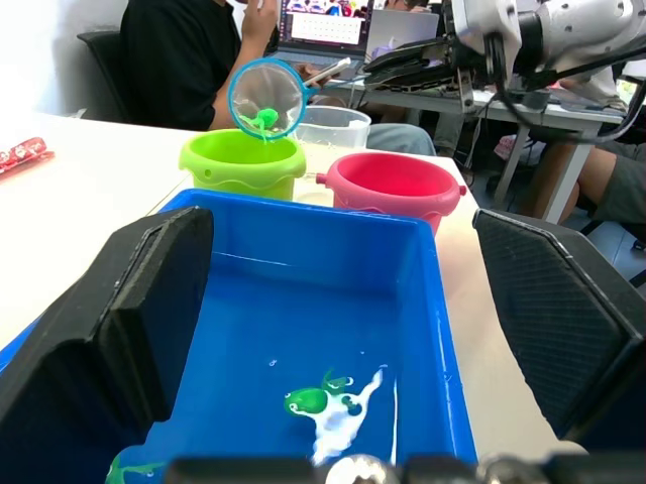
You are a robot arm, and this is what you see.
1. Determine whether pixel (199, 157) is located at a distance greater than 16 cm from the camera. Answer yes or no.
Yes.
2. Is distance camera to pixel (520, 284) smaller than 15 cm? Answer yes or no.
Yes.
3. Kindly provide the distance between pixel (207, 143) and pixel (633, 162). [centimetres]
Approximately 123.8 cm.
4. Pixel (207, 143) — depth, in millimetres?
Approximately 378 mm.
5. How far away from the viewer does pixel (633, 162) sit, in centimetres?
Approximately 110.9 cm.
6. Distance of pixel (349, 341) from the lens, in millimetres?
Approximately 272 mm.
